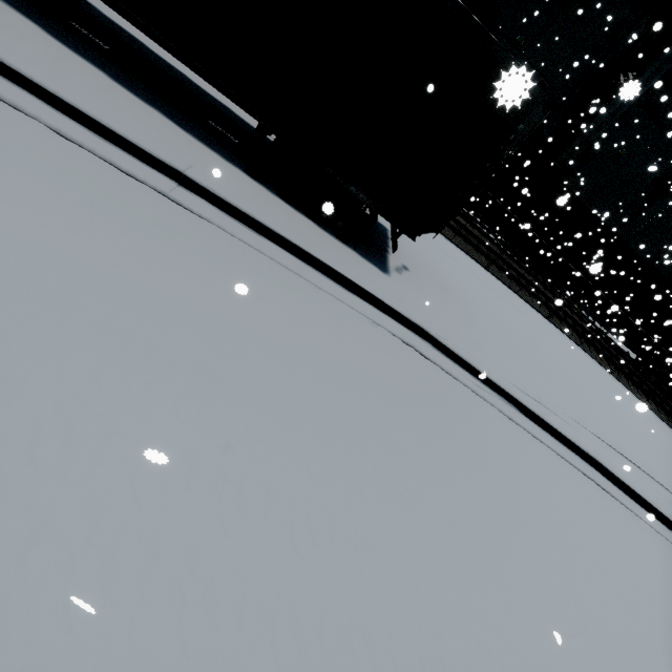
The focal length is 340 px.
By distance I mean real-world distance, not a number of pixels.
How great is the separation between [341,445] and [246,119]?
801 centimetres

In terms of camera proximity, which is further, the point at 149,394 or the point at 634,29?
the point at 634,29

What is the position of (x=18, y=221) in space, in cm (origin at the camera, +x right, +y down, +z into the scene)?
(-291, -105, 308)

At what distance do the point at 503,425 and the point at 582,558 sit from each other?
6.78 ft

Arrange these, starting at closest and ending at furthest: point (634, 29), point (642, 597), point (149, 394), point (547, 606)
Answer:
1. point (149, 394)
2. point (547, 606)
3. point (642, 597)
4. point (634, 29)

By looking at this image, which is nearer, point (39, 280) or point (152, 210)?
point (39, 280)

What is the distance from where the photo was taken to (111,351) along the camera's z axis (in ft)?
9.21

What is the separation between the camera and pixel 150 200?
4379mm

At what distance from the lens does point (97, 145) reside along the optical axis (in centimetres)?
434

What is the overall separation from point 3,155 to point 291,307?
338cm

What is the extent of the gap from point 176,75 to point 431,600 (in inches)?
391

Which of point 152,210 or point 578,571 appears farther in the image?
point 578,571

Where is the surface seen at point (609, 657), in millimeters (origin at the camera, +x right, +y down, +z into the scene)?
(3139, 3693, 3855)

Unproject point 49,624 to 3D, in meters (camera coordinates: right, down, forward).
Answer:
(-1.46, 1.47, 1.71)

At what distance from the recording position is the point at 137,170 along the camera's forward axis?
449 cm

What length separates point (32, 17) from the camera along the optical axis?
514cm

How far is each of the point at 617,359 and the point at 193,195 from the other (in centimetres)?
2154

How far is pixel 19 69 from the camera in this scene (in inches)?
161

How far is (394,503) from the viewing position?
350 centimetres

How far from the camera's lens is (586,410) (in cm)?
878

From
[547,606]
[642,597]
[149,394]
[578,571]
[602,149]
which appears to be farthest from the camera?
[602,149]

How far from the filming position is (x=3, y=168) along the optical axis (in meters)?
3.36

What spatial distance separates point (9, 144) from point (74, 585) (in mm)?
4375
